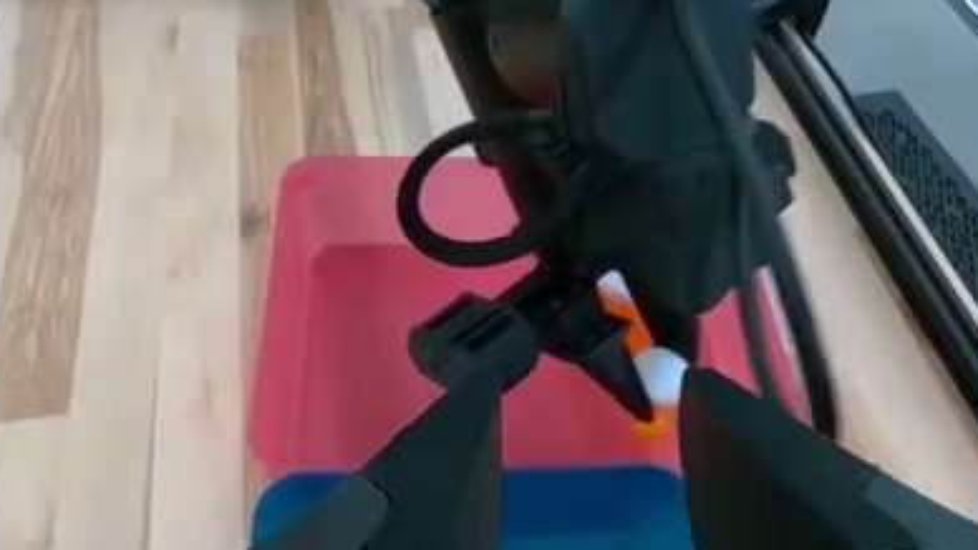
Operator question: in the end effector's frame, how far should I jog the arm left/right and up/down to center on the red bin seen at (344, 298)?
108 mm left, 141 mm down
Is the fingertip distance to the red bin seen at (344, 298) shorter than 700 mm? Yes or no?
yes
